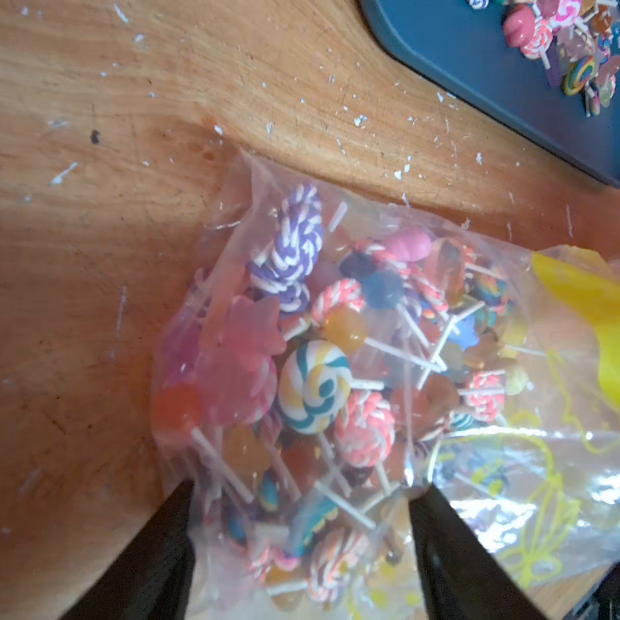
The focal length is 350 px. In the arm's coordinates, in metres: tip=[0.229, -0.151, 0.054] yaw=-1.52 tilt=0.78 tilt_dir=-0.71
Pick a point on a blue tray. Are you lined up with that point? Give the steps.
Blue tray: at (446, 40)
Where the gripper would land if lowered straight down: (240, 451)
Error right in the picture ≈ 0.119 m
Error up in the picture ≈ 0.195 m
Picture right, in the arm's axes = (cos(yaw), sin(yaw)) = (cos(-1.52), sin(-1.52)) = (0.051, -0.999)
Picture up, in the arm's axes = (-sin(yaw), cos(yaw)) = (0.999, 0.051)
Move = error right × picture right + error up × picture up = 0.119 × (0.051, -0.999) + 0.195 × (0.999, 0.051) = (0.201, -0.109) m
New position = tip + move = (0.229, -0.151) + (0.201, -0.109) = (0.430, -0.260) m
Length of the move = √(0.201² + (-0.109)²) = 0.229 m
Lined up (within 0.02 m)? 0.229 ≥ 0.02, so no
